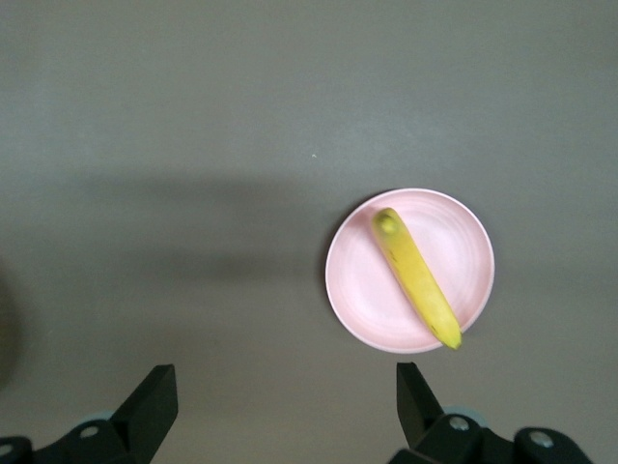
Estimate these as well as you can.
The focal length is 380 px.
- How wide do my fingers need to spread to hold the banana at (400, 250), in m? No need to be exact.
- 0.04 metres
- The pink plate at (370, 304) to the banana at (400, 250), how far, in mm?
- 92 millimetres
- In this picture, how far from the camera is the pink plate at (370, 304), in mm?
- 455 millimetres
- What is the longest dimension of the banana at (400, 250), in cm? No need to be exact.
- 17 centimetres
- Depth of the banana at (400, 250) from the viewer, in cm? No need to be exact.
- 40 centimetres
